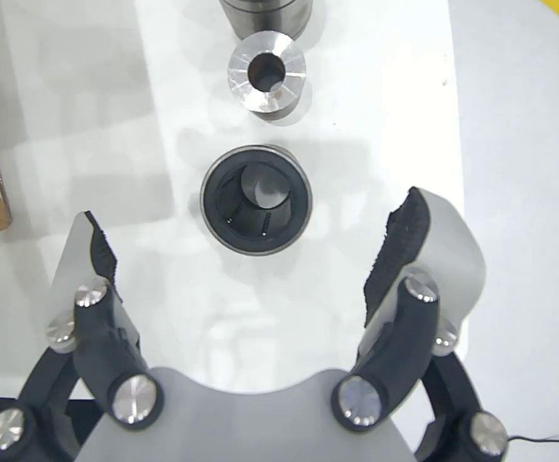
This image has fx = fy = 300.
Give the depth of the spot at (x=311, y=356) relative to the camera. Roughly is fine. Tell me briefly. The camera is 235 mm from the spot at (x=311, y=356).
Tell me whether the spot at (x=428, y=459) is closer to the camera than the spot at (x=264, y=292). Yes
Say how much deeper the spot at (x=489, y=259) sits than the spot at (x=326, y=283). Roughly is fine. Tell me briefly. Something like 572 mm.
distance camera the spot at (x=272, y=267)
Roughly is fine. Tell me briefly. Maybe 216 mm.
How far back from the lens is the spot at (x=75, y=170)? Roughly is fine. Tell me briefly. Roughly 204 mm.
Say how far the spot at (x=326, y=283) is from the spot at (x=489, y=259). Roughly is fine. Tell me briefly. Roughly 769 mm.
